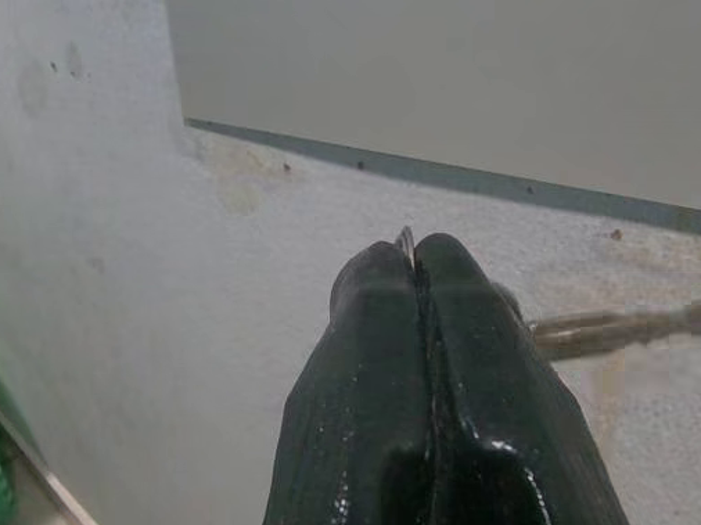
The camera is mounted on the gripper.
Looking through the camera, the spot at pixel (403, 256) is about 9 cm away.
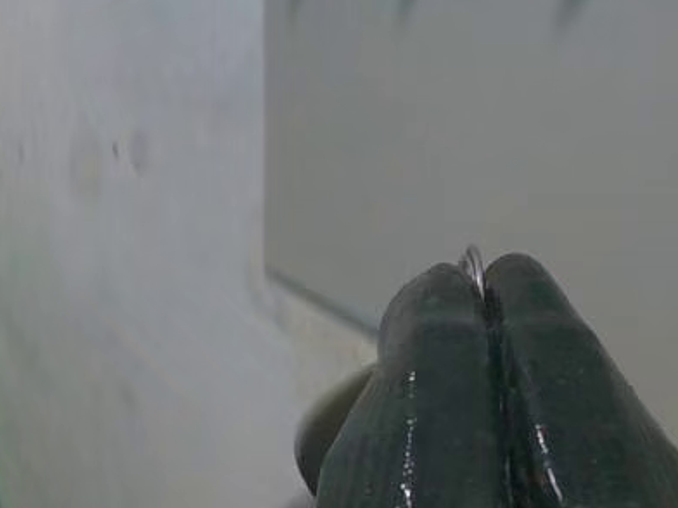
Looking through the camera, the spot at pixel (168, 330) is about 43 cm away.
